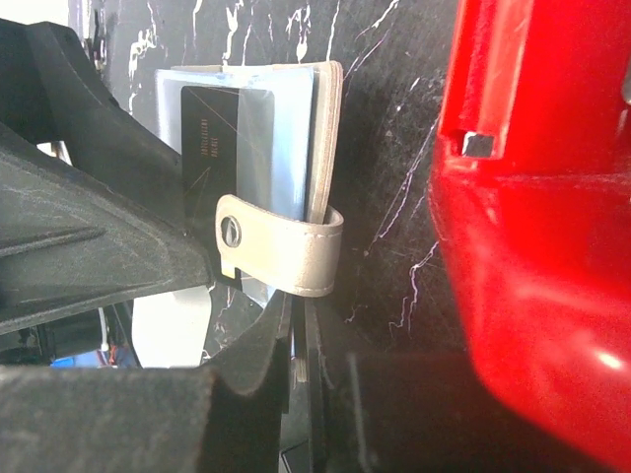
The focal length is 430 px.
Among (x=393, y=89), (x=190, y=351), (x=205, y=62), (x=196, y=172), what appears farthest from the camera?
(x=190, y=351)

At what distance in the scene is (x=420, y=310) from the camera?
0.430ft

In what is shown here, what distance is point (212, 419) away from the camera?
0.115 ft

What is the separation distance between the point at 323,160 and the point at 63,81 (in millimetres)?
137

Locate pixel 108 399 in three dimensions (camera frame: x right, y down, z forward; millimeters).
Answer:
(-16, 12, 32)

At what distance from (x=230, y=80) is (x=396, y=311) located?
0.098 metres

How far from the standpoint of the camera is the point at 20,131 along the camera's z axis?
0.549ft

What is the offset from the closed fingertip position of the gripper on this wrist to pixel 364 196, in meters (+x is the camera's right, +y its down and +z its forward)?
(0.022, -0.034, -0.005)

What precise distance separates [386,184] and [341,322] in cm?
5.2

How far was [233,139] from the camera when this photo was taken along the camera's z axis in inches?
6.12

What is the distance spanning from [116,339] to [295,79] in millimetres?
427

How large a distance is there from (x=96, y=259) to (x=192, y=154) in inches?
2.53

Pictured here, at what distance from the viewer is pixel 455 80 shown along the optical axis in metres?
0.073

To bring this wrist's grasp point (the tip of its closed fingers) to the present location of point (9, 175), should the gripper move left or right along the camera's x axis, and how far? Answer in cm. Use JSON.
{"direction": "left", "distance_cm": 8.3}

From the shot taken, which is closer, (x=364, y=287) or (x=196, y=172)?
(x=364, y=287)

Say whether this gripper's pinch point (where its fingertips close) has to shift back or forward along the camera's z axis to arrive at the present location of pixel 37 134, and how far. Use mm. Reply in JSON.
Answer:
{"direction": "forward", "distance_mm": 28}

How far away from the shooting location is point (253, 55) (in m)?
0.185

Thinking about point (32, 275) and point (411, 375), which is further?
point (32, 275)

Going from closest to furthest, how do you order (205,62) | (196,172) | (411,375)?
1. (411,375)
2. (196,172)
3. (205,62)

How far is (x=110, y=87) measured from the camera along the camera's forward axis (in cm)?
36.4

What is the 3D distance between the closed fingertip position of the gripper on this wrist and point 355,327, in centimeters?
2.4

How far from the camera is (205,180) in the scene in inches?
6.91

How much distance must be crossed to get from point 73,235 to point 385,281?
0.098 m

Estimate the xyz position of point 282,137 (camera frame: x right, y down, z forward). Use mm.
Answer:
(-10, -29, 126)

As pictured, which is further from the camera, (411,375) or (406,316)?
(406,316)

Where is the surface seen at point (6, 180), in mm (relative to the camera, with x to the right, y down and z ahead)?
(-90, -16, 121)

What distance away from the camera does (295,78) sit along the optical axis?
0.390 feet
